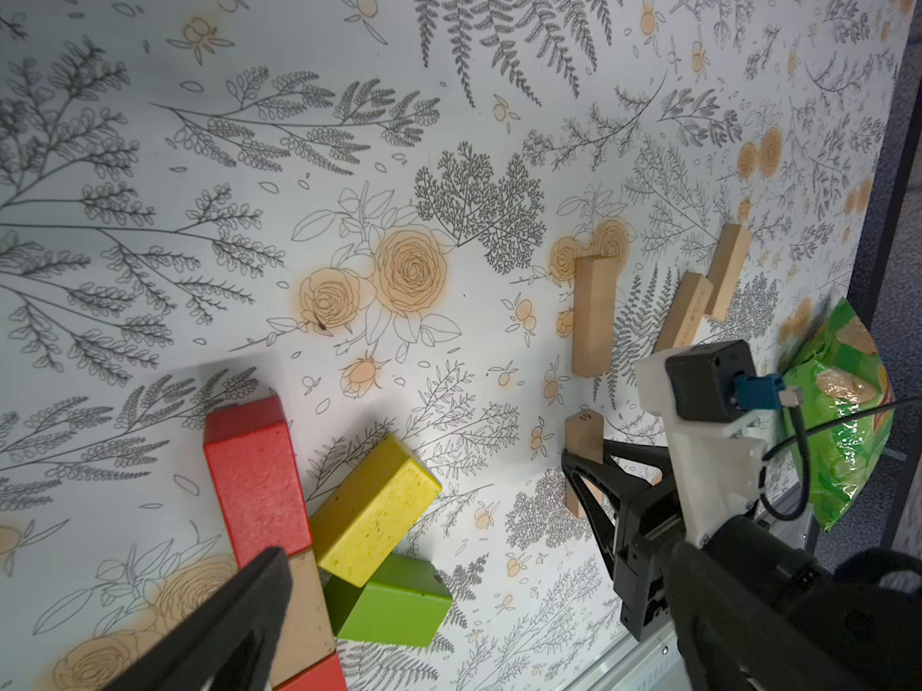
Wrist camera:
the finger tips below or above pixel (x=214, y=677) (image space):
above
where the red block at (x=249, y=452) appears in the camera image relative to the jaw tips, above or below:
above
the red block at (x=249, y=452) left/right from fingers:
8.5 centimetres left
